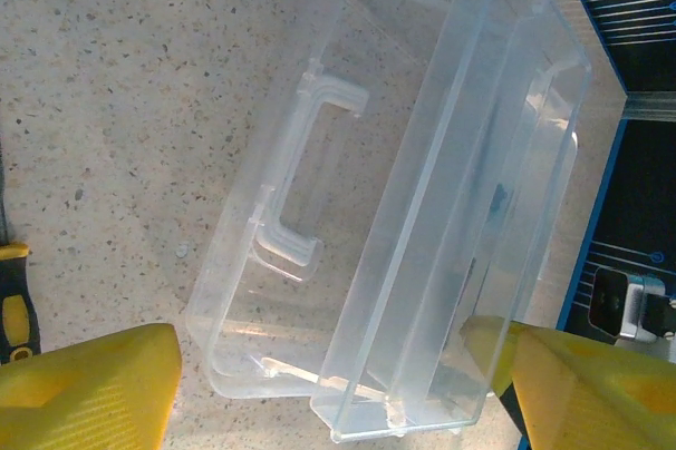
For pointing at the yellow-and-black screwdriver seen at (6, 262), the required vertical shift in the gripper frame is down.
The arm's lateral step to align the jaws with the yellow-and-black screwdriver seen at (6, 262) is 14.8 centimeters left.
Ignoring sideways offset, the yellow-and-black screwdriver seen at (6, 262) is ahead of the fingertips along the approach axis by 8.2 centimeters.
